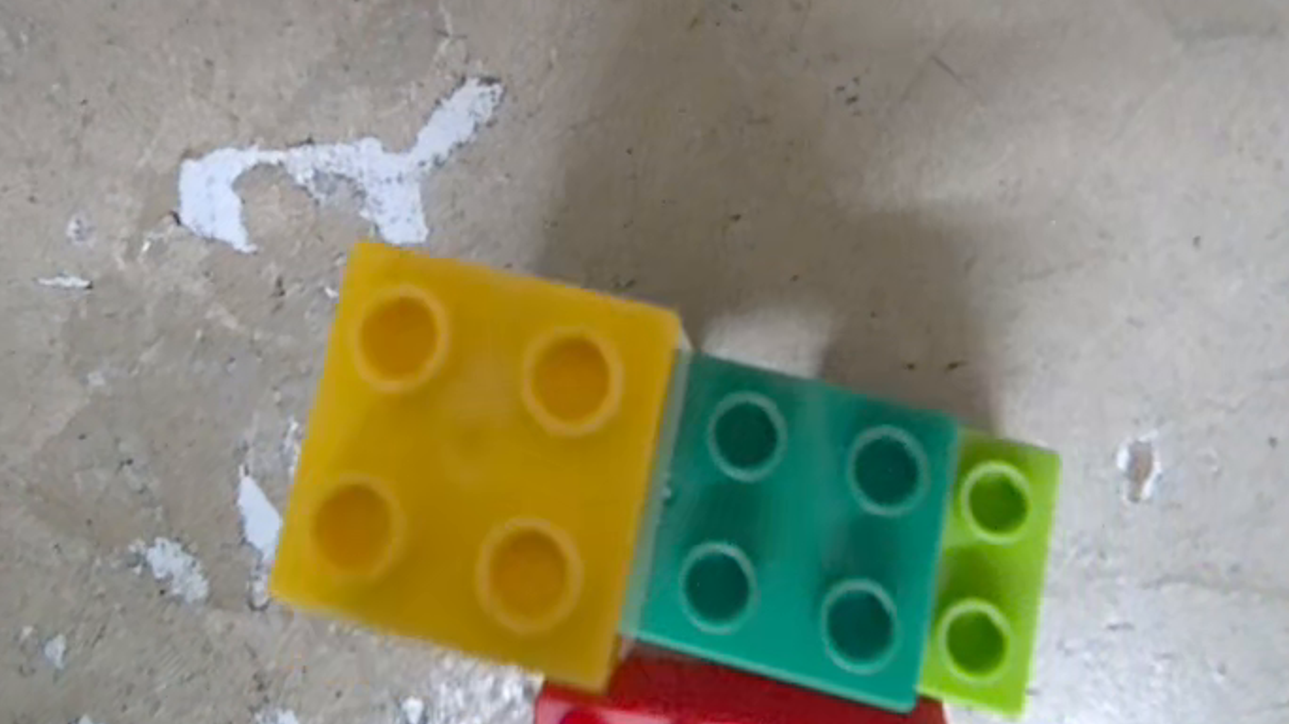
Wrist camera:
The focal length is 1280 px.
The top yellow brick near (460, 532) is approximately 3 cm in width.
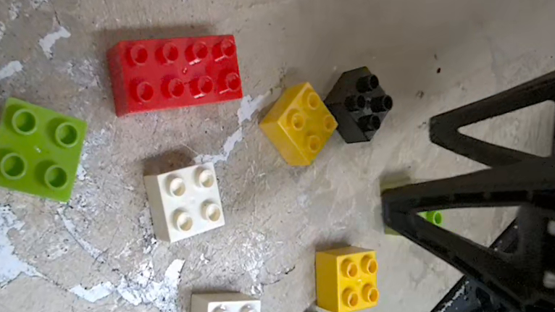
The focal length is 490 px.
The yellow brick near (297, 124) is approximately 4 cm in width.
